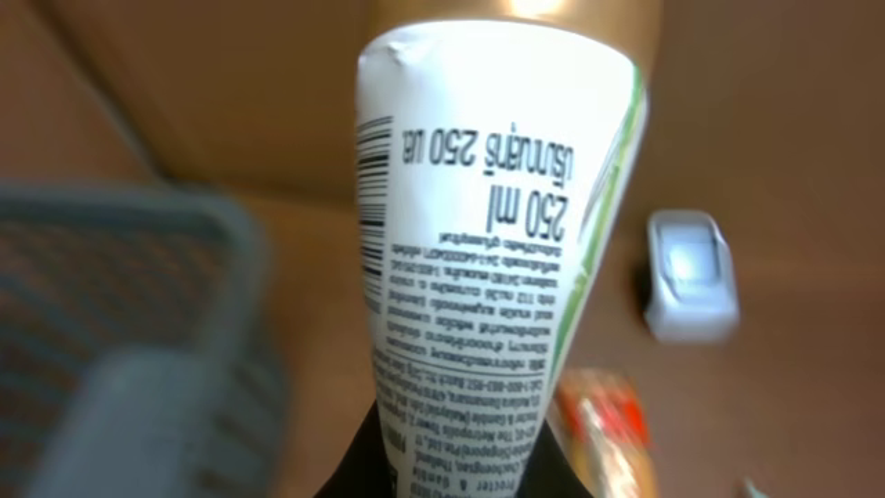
gripper opening for the white barcode scanner ... 0.097 m
the white barcode scanner depth (from camera) ... 0.528 m
object length the white barcode scanner ... 0.166 m
